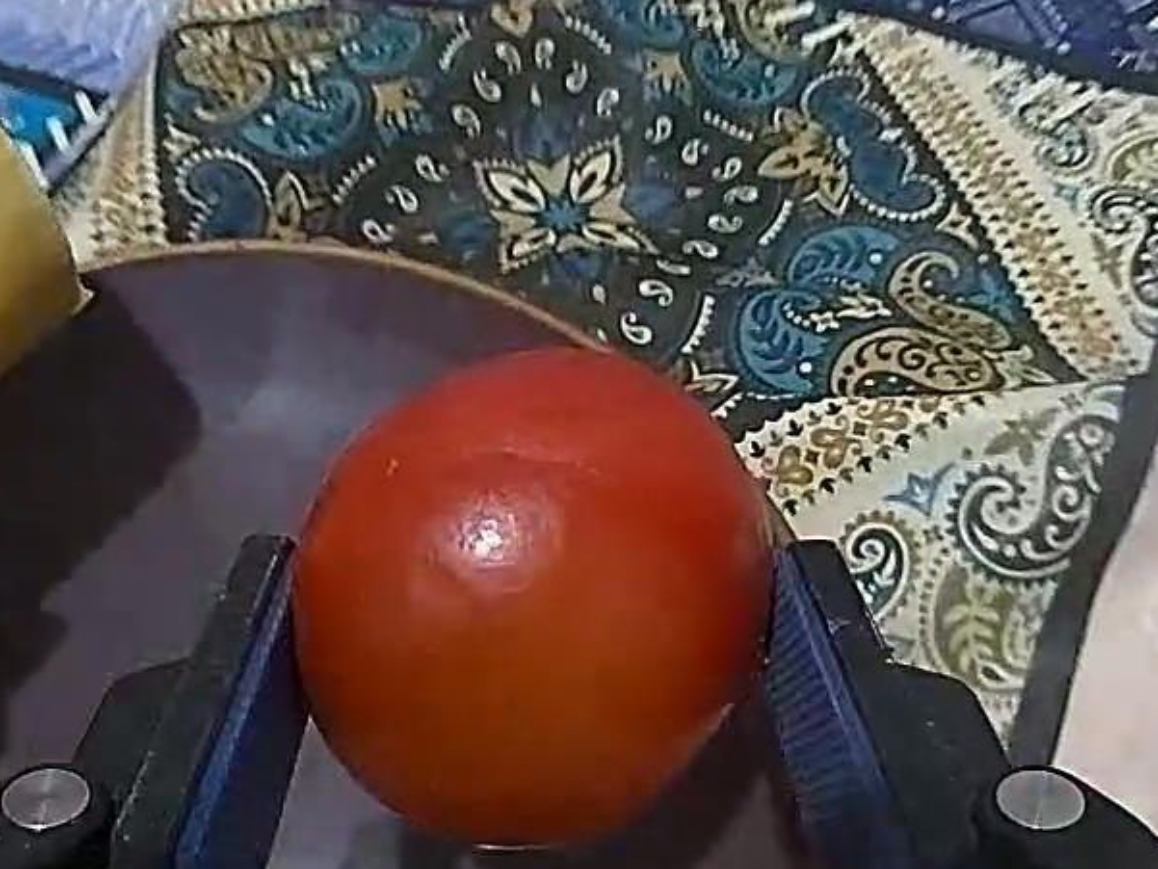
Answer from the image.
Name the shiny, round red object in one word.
Tomato
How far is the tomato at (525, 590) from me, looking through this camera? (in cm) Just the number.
9.8
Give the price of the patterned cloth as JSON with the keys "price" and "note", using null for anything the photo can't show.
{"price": null, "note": "The price can't be told from the photo."}
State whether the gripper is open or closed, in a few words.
Partly open, closed around an object
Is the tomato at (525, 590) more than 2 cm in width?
Yes
